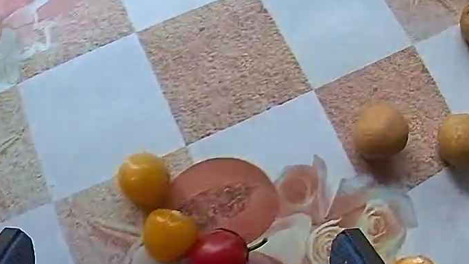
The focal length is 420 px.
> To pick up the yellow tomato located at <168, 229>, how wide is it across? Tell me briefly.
Best guess: 2.1 cm.
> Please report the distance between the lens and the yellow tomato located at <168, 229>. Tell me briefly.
16.2 cm.
